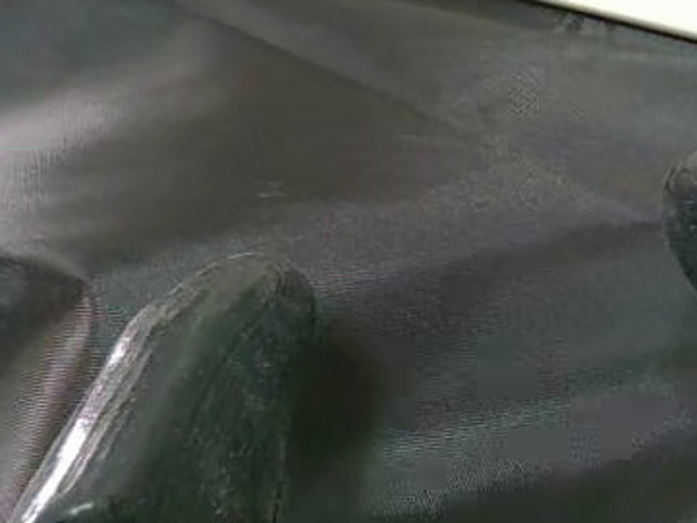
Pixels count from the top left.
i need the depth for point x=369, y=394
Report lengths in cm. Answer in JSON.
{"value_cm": 11.7}
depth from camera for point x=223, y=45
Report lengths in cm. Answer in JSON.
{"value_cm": 15.9}
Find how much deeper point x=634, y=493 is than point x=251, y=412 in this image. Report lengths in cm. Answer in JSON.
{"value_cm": 2.6}
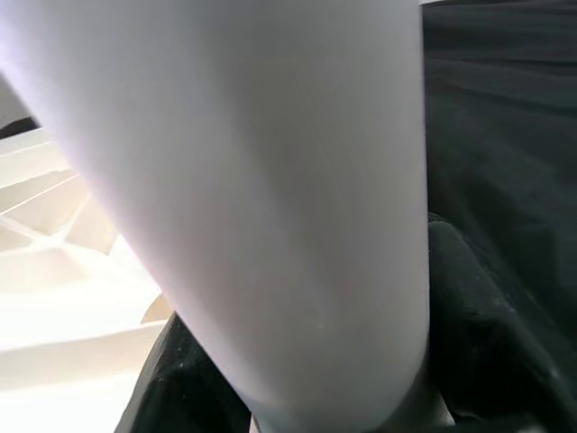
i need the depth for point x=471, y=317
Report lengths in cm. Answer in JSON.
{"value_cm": 5.5}
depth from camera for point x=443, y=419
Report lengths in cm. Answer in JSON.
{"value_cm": 6.8}
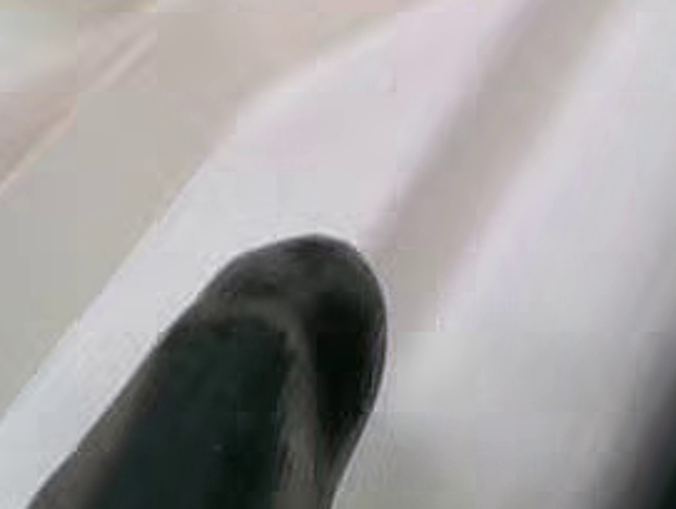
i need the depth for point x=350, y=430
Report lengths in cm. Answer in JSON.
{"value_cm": 9.4}
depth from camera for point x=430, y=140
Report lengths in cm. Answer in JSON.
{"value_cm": 16.7}
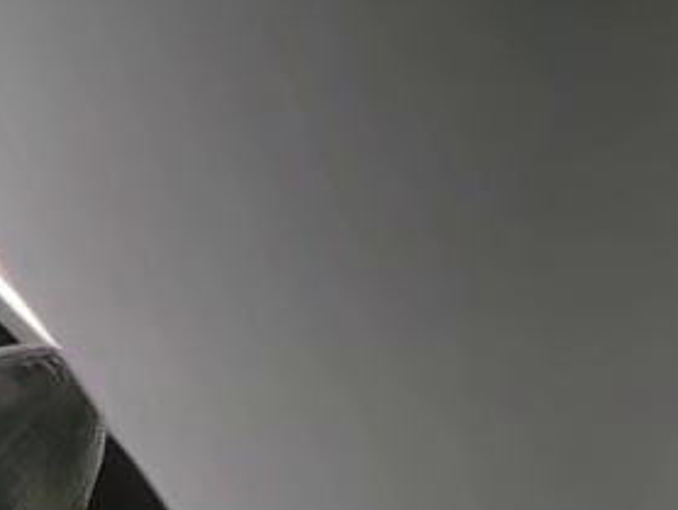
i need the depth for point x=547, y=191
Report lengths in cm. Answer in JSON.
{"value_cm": 4.8}
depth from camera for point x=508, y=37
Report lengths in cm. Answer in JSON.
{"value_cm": 4.3}
